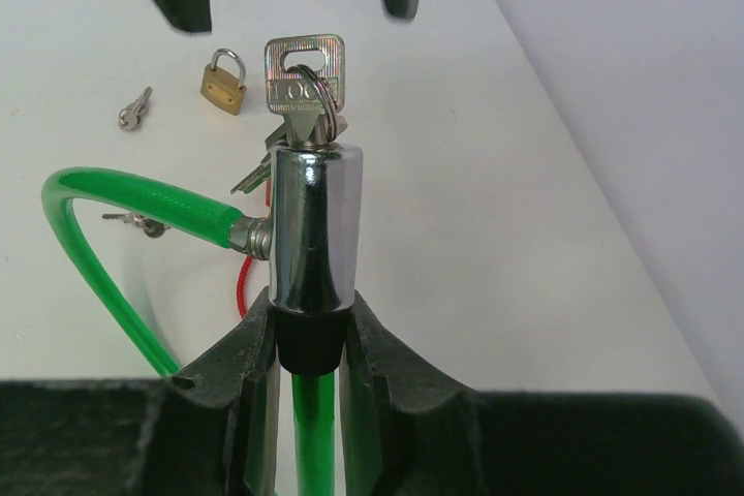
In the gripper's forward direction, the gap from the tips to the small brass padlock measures 25.6 cm.
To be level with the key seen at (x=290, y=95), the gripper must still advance 0.7 cm.
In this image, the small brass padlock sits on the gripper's left.
